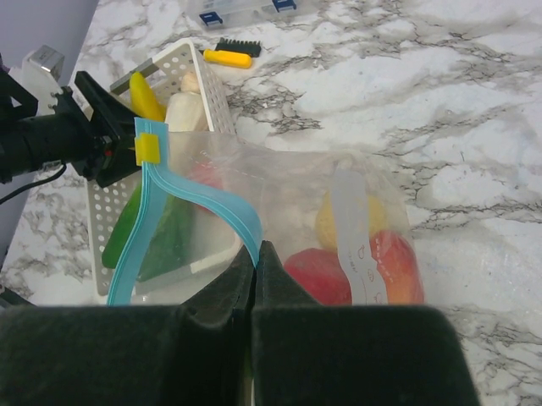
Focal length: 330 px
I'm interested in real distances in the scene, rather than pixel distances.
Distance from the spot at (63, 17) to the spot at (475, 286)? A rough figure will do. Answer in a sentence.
Between the spot at (475, 286) and the spot at (63, 17), the distance is 855 mm.
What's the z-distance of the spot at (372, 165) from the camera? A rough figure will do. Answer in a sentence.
The spot at (372, 165) has a depth from the camera of 378 mm.
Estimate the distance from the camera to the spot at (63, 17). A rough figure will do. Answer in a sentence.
From the viewpoint of this photo, the spot at (63, 17) is 672 mm away.
